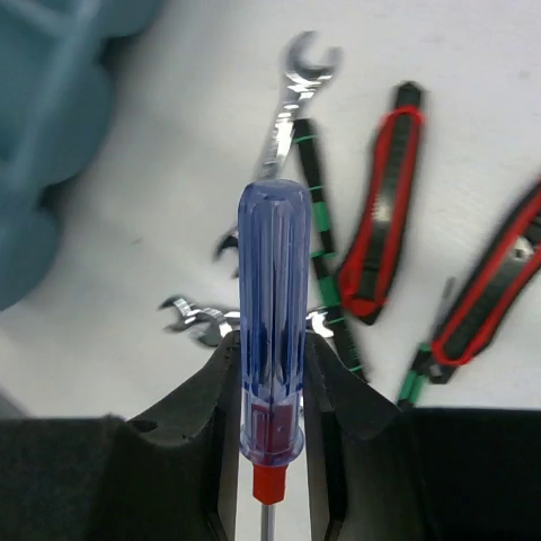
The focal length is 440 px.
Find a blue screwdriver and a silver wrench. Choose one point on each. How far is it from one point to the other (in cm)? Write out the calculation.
Blue screwdriver: pixel (275, 207), depth ≈ 11.9 cm
Silver wrench: pixel (302, 79), depth ≈ 31.3 cm
Difference in the image plane ≈ 12.2 cm
Depth difference = 31.3 − 11.9 = 19.4 cm
Distance = √(difference in the image plane² + depth difference²) = √(12.2² + 19.4²) = 22.9 cm
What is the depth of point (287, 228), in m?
0.12
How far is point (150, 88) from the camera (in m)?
0.35
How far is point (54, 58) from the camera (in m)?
0.27
